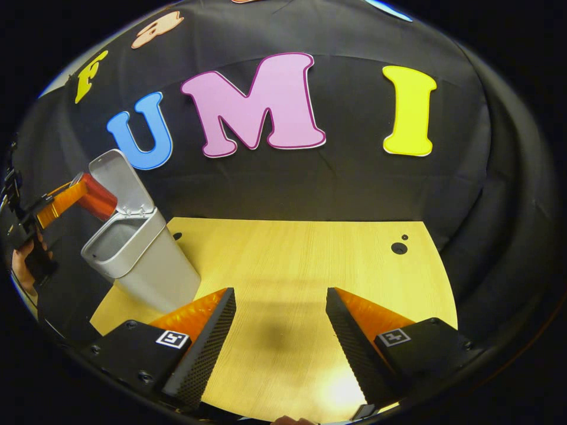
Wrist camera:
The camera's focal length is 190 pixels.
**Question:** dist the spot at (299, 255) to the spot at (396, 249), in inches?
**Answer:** 12.5 inches.

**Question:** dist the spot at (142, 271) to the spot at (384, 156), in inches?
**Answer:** 26.4 inches.

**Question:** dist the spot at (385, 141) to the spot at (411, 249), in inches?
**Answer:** 15.1 inches.

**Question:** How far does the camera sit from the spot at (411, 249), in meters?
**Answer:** 0.503 meters.

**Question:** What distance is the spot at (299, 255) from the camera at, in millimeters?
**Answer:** 572 millimeters.

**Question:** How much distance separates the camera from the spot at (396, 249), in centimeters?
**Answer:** 52.0 centimeters.

